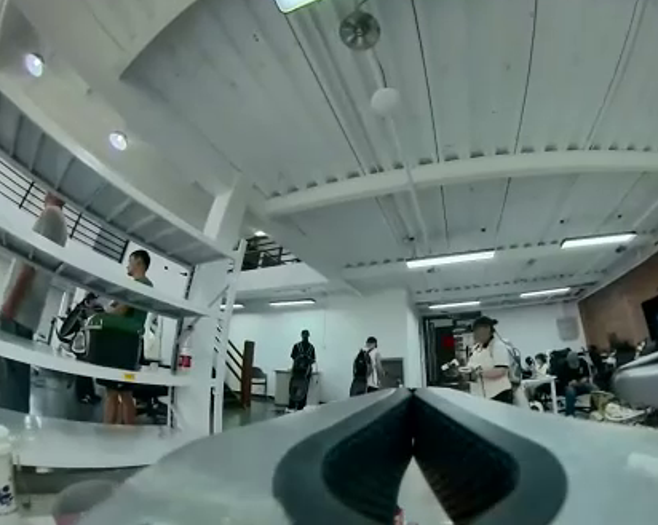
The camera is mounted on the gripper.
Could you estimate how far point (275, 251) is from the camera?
Approximately 572.4 centimeters
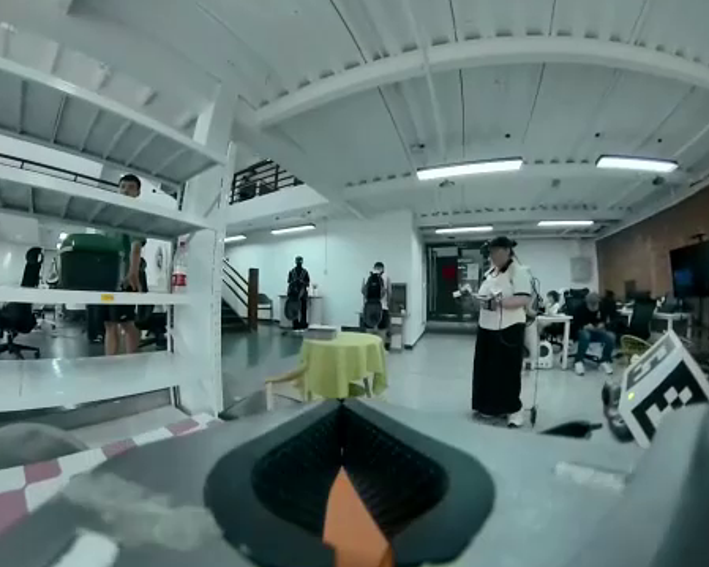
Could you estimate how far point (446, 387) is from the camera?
Approximately 261.8 centimeters
